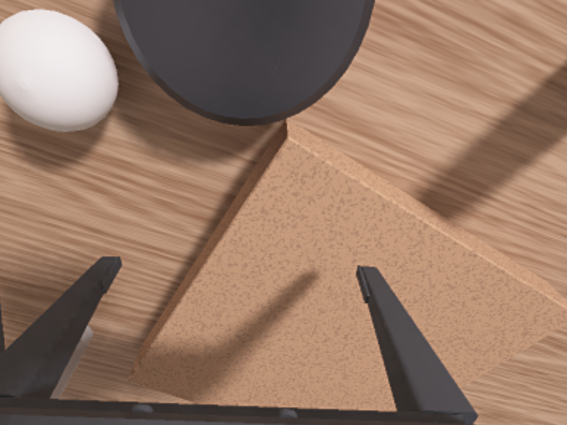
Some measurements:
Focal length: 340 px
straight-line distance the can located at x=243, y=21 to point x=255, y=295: 12.9 cm
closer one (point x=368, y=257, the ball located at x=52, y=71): the ball located at x=52, y=71
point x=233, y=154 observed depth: 17.0 cm
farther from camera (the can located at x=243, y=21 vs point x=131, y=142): point x=131, y=142
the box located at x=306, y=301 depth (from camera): 18.6 cm
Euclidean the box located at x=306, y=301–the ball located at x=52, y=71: 15.2 cm
